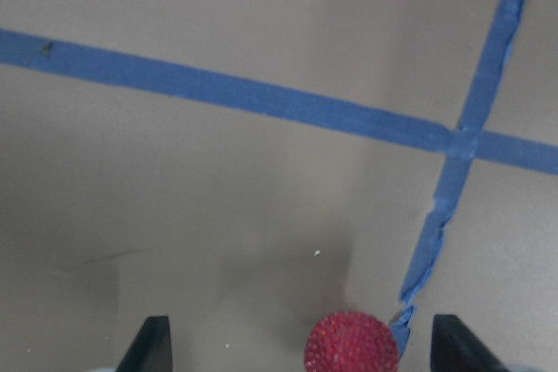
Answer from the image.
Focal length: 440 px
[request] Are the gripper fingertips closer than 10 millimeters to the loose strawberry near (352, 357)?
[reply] no
